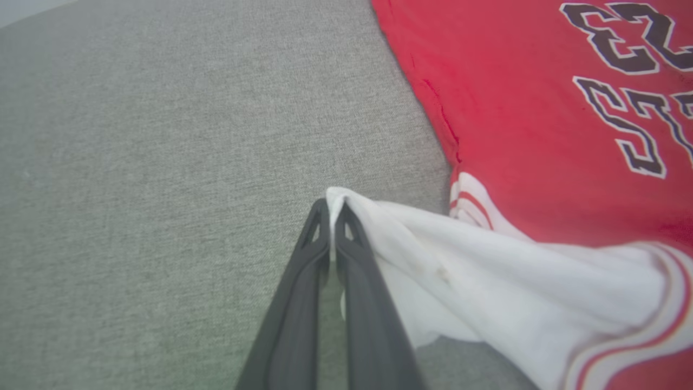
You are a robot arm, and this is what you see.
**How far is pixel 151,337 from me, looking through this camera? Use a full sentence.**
Seen from the camera, pixel 151,337 lies at a depth of 4.1 inches.

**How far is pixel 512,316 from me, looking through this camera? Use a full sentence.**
Seen from the camera, pixel 512,316 lies at a depth of 3.8 inches.

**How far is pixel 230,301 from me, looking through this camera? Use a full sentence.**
Seen from the camera, pixel 230,301 lies at a depth of 4.3 inches.

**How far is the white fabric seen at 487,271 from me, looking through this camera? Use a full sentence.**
Seen from the camera, the white fabric seen at 487,271 lies at a depth of 3.9 inches.

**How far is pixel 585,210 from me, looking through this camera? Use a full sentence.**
Seen from the camera, pixel 585,210 lies at a depth of 4.7 inches.

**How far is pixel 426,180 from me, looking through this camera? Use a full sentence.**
Seen from the camera, pixel 426,180 lies at a depth of 5.1 inches.

